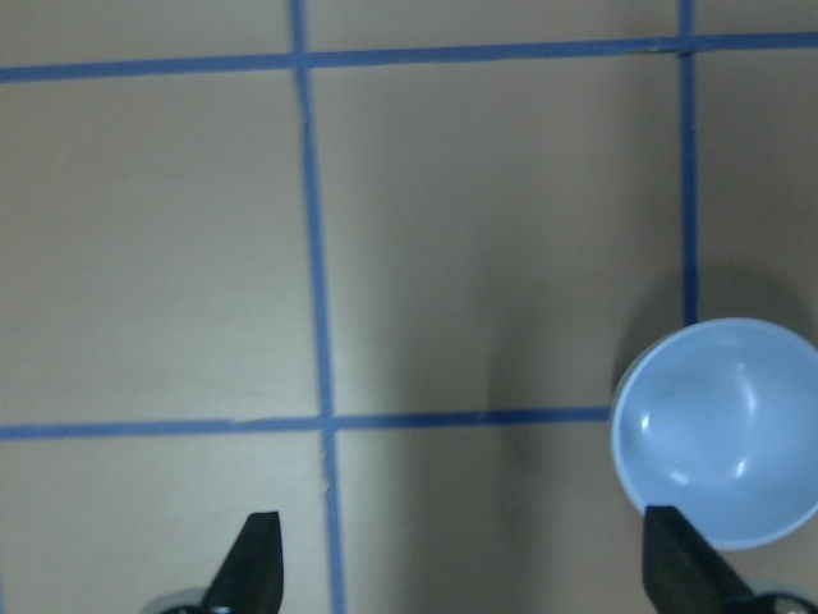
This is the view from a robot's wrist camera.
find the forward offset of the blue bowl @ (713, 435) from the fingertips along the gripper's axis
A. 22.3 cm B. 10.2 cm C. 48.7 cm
A.
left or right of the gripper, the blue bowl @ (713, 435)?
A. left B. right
B.
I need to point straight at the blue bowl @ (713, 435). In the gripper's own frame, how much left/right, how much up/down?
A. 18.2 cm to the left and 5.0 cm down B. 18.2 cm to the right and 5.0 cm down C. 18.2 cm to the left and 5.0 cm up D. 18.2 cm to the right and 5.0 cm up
B.
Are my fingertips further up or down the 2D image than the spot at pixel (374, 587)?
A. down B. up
B.
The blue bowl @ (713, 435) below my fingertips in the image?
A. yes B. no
B.
